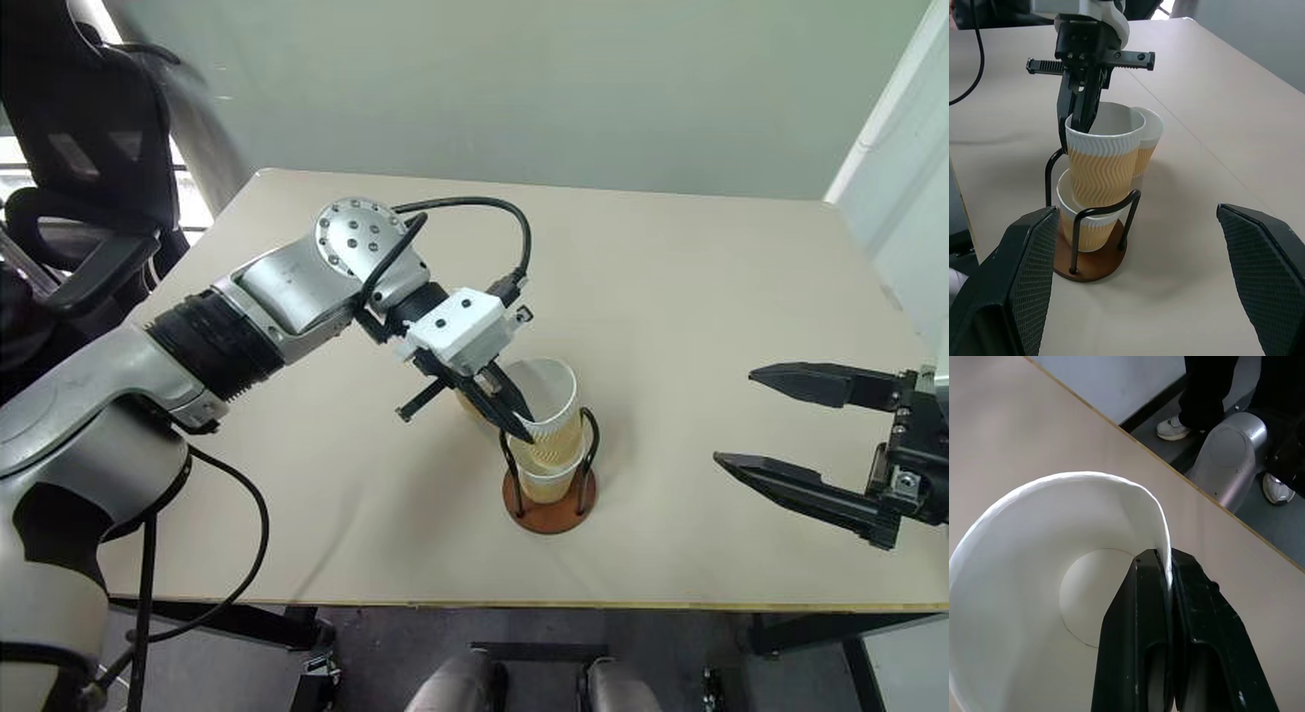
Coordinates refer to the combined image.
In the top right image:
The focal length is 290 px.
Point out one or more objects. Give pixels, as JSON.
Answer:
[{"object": "wire cup holder", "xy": [1091, 255]}]

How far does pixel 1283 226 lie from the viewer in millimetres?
80

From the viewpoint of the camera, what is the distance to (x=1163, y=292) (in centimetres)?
34.3

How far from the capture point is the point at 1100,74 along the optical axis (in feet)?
0.842

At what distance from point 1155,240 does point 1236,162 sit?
23.6 cm

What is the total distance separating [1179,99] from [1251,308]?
1.933ft

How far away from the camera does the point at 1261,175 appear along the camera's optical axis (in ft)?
1.691

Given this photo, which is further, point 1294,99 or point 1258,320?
point 1294,99

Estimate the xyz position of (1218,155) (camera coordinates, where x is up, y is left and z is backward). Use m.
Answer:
(0.039, -0.160, -0.529)

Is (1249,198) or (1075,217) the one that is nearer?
(1075,217)

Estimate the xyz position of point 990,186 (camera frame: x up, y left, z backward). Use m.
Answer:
(-0.012, 0.188, -0.390)

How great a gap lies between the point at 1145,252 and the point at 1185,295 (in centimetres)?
6.7

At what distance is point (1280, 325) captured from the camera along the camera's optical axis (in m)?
0.070

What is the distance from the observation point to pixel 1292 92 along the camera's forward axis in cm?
76.8

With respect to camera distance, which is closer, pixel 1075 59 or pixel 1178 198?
pixel 1075 59

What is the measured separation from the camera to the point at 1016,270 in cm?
6.4

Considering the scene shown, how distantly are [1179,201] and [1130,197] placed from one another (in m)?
0.186

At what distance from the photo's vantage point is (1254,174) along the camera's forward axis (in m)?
0.513
